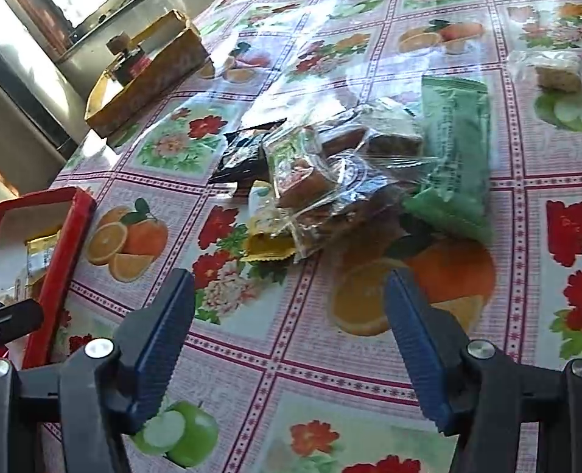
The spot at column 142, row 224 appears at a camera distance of 0.313 meters.
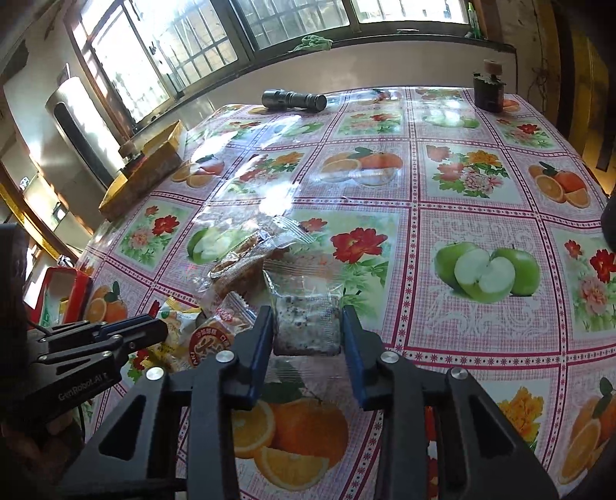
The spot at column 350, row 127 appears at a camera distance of 0.301 meters.
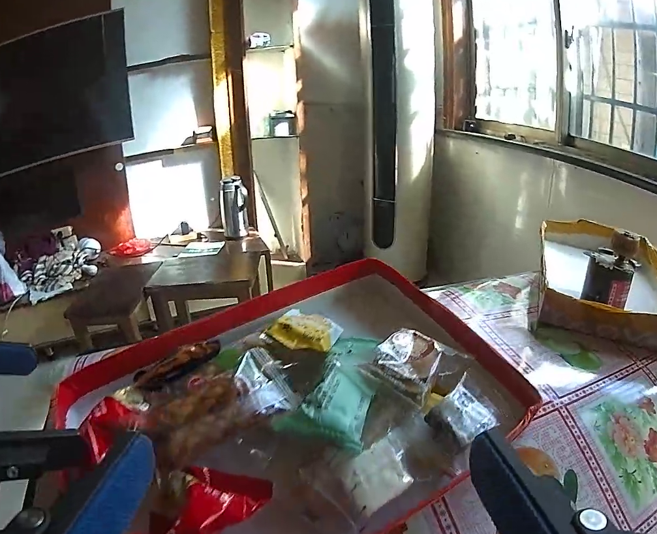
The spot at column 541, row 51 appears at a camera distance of 1.446 meters.
